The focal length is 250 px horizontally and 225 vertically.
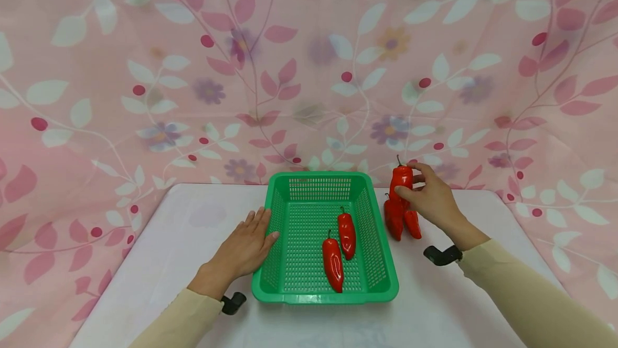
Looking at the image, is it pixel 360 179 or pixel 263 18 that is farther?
pixel 360 179

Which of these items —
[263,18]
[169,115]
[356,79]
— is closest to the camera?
[263,18]

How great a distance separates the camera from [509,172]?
0.668m

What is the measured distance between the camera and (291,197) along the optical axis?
699 mm

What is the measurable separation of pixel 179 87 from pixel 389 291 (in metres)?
0.623

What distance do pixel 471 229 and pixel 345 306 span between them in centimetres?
30.0

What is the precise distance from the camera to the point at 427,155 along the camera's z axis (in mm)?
659

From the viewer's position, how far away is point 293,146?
2.151ft

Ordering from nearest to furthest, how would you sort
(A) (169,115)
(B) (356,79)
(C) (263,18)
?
(C) (263,18), (B) (356,79), (A) (169,115)

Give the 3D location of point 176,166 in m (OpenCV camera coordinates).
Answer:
(-0.396, -0.026, 0.736)

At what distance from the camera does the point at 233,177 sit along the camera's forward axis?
29.88 inches

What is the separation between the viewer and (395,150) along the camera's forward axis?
0.650m

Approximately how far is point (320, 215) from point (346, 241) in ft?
0.362

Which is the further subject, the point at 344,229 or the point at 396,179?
the point at 344,229

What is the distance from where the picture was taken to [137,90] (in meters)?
0.512

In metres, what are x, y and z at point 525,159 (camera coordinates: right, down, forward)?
(0.541, -0.040, 0.604)

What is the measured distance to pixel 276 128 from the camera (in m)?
0.621

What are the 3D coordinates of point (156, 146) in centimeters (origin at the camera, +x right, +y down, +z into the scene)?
(-39.7, -7.9, 64.3)

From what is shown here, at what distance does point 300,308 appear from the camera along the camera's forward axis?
499 millimetres

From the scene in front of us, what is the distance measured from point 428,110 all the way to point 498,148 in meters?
0.248

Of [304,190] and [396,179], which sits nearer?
[396,179]

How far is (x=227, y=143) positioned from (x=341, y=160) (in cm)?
32.0

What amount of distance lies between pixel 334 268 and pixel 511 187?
1.836 ft
